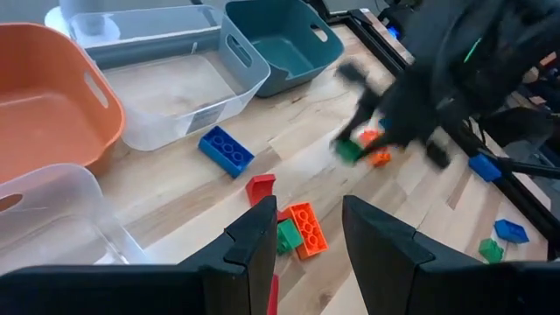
Q1. Sorting the small orange block at (304, 218) and the blue block at (219, 145) by pixel x in descending order, which comes first, the blue block at (219, 145) or the small orange block at (304, 218)?
A1. The small orange block

Q2. If a text caption were centered exactly between the blue block at (219, 145) and the small orange block at (304, 218), on which side of the caption would the small orange block at (304, 218) be: left or right?
A2. Right

